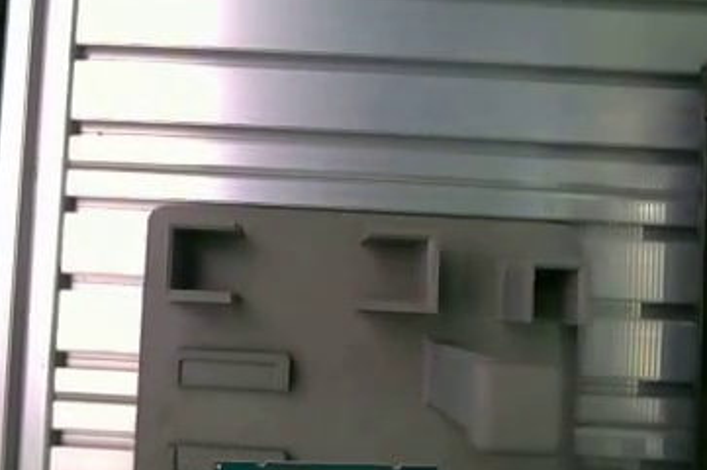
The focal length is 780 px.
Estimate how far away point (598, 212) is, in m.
0.40
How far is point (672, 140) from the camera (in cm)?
39.7
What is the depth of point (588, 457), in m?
0.39
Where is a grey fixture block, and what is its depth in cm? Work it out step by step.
Pixel: (508, 406)
Opposite edges: (483, 448), (500, 360)
Size in pixels = sqrt((500 - 483)**2 + (448 - 360)**2) = 90 px
Real size ~ 2.9 cm
Distance from the camera = focal length * real size / size in pixels = 780 * 2.9 / 90 = 25.1 cm
